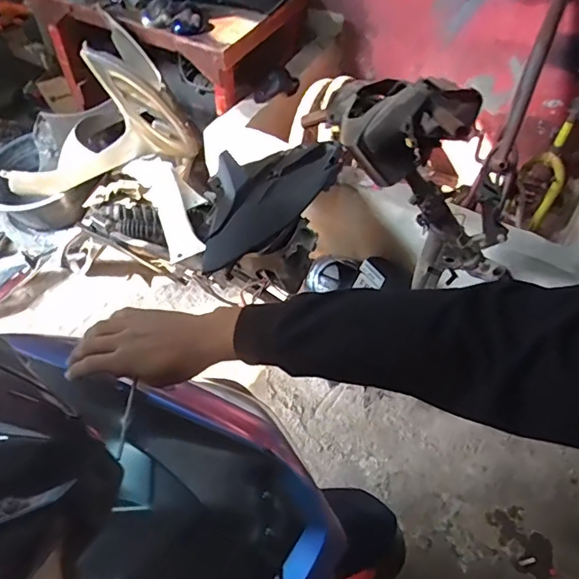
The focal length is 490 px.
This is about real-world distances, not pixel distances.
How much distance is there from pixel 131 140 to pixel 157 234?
0.396 metres

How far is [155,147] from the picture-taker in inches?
63.48

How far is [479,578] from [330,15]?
6.083 ft

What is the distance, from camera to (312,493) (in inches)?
24.57

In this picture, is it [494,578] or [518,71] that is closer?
[494,578]

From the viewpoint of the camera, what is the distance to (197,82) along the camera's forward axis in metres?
2.011

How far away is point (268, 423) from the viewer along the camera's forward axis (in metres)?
0.685

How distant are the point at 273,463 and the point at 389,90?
0.794m

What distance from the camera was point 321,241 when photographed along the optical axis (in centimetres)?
157.2

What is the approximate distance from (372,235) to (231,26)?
81.6 cm

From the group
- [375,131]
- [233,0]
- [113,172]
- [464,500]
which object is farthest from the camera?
[113,172]

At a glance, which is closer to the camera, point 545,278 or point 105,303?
point 545,278

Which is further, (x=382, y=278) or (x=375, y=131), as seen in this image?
(x=382, y=278)

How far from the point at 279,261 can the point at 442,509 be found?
2.591ft

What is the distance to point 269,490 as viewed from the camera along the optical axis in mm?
552

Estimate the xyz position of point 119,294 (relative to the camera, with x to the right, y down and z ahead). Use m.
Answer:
(-0.618, 0.020, 1.773)

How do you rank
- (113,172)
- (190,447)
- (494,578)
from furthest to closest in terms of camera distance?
1. (113,172)
2. (494,578)
3. (190,447)

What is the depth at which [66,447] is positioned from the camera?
0.444 m

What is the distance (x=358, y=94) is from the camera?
103.9 cm

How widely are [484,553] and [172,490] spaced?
1063 mm

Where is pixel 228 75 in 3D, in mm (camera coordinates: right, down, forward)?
(-196, -687, 1567)

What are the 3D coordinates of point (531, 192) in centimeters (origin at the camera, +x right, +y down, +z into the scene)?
(96.6, -38.9, 195.1)

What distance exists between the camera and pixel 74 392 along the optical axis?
51.3cm
